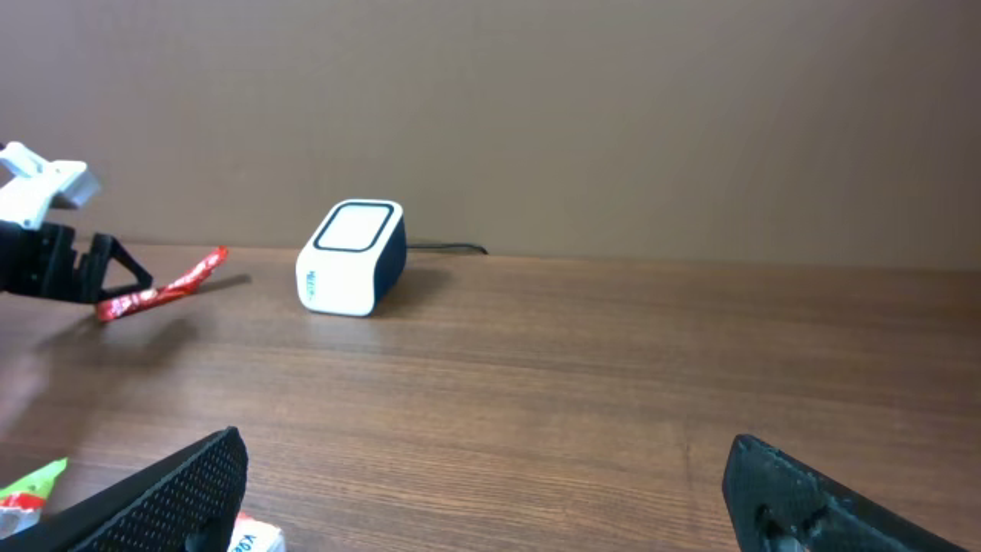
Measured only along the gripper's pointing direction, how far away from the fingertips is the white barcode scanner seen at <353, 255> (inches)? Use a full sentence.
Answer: The forward distance from the fingertips along the gripper's axis to the white barcode scanner seen at <353, 255> is 15.4 inches.
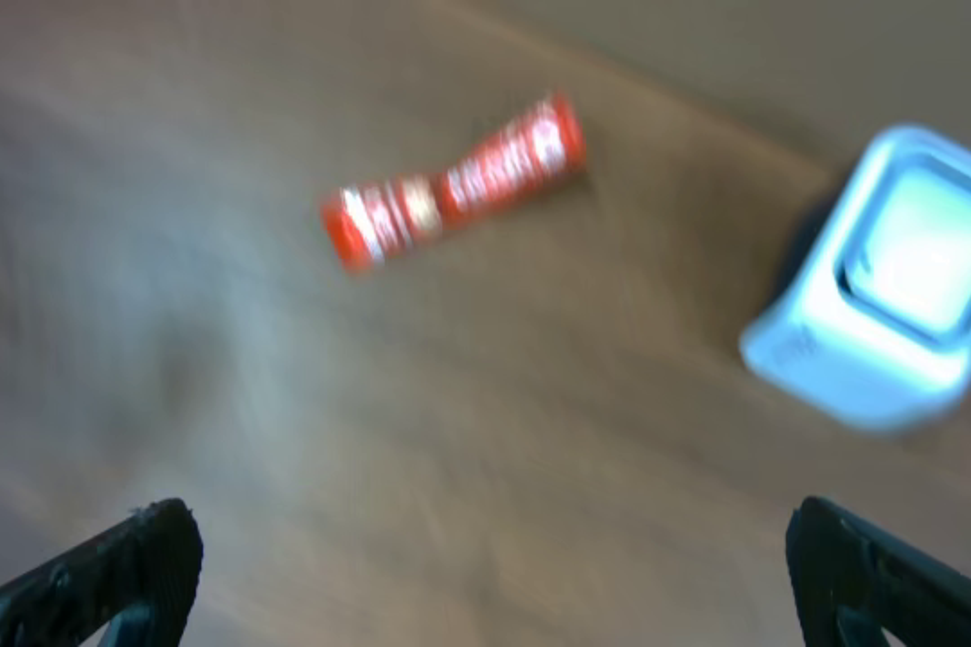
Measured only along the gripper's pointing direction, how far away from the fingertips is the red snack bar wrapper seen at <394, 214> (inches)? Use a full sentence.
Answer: The forward distance from the fingertips along the gripper's axis to the red snack bar wrapper seen at <394, 214> is 9.9 inches.
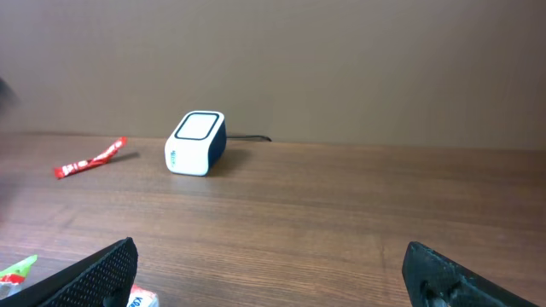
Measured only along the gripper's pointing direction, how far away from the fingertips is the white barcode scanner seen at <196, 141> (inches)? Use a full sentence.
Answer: The forward distance from the fingertips along the gripper's axis to the white barcode scanner seen at <196, 141> is 15.4 inches.
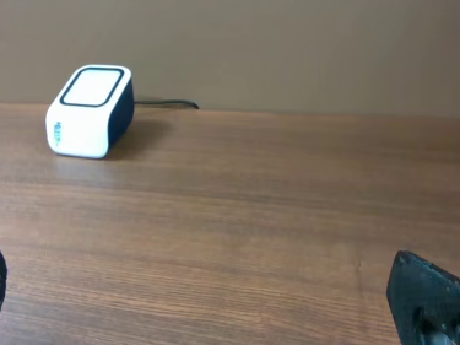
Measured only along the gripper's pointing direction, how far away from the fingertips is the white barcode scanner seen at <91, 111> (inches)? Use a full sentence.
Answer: The forward distance from the fingertips along the gripper's axis to the white barcode scanner seen at <91, 111> is 15.2 inches.
